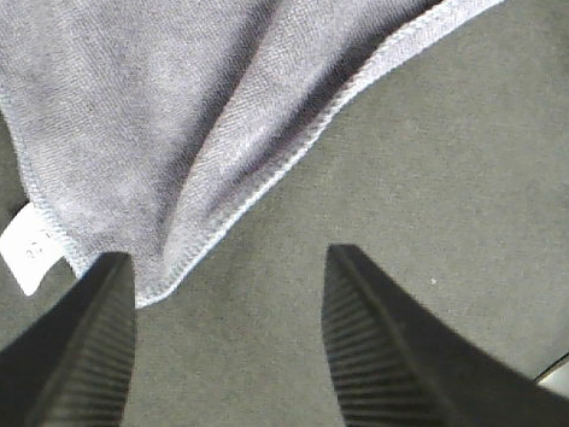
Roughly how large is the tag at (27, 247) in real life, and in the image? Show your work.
Real span ≈ 2.2 cm
Opposite edges: (8, 225), (47, 270)
Span in pixels = √((47 − 8)² + (270 − 225)²) = 60 px
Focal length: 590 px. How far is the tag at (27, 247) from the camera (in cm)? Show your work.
Depth = focal length × real span / span in pixels = 590 × 2.2 / 60 = 21.6 cm
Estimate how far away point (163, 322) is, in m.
0.243
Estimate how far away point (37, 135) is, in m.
0.211
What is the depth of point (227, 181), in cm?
22.5
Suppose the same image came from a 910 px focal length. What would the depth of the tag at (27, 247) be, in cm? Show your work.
Depth = focal length × real span / span in pixels = 910 × 2.2 / 60 = 33.4 cm
